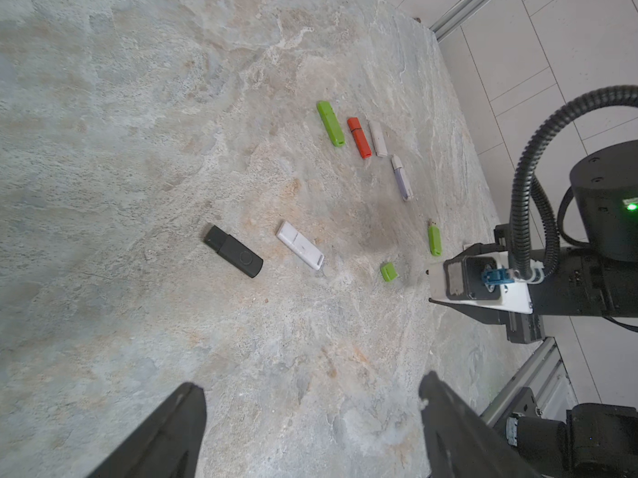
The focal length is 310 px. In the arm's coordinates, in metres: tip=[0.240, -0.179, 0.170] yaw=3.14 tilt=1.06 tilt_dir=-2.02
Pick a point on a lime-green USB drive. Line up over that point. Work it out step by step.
Lime-green USB drive: at (433, 239)
Where the gripper would land: (175, 380)
Offset right in the image: about 0.335 m
Offset up in the image: about 0.169 m
Image right, in the arm's axes = (cos(yaw), sin(yaw)) = (cos(3.14), sin(3.14)) = (-1.000, 0.002)
Image up, in the arm's axes = (-sin(yaw), cos(yaw)) = (-0.002, -1.000)
Move = offset right * image right + offset up * image up = 0.335 * (-1.000, 0.002) + 0.169 * (-0.002, -1.000) = (-0.335, -0.168) m
New position = tip + move = (0.240, -0.179) + (-0.335, -0.168) = (-0.095, -0.347) m
Length of the move = sqrt((-0.335)^2 + (-0.168)^2) = 0.375 m
Lined up to begin with (within 0.02 m)? 0.375 >= 0.02, so no
